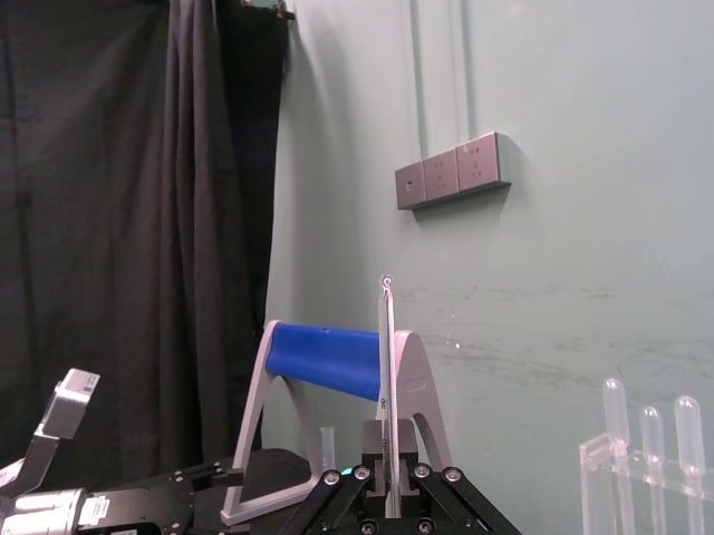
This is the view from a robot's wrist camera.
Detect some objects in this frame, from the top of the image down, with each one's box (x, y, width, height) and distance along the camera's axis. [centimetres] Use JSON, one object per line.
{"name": "black curtain", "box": [0, 0, 288, 488], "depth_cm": 119.7}
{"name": "wall power socket", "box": [395, 133, 115, 77], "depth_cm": 78.4}
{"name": "blue and white stand", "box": [221, 321, 230, 205], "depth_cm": 49.7}
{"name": "clear plastic tube", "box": [602, 379, 33, 156], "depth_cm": 33.2}
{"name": "clear plastic test tube rack", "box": [580, 379, 134, 156], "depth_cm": 33.2}
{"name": "clear plastic tube", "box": [675, 396, 31, 139], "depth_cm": 29.9}
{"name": "clear plastic tube", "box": [640, 407, 27, 128], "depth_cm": 31.8}
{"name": "clear plastic tube", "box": [320, 427, 16, 44], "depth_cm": 59.3}

